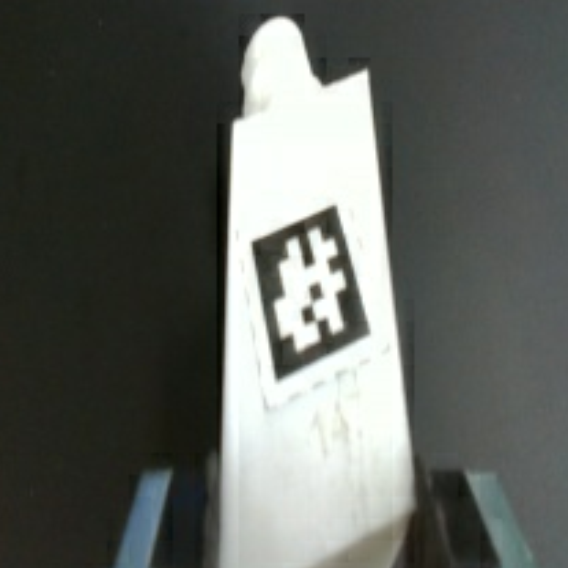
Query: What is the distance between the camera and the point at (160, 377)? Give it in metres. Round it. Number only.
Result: 0.12
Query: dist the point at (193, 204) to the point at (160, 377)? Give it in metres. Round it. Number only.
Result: 0.04
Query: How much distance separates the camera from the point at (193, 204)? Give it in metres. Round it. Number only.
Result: 0.14
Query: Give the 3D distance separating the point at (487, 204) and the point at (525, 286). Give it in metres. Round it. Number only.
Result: 0.02
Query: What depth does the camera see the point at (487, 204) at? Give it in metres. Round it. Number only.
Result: 0.14
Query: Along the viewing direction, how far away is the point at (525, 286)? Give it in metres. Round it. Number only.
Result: 0.13
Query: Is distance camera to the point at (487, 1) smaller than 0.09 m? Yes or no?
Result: No.
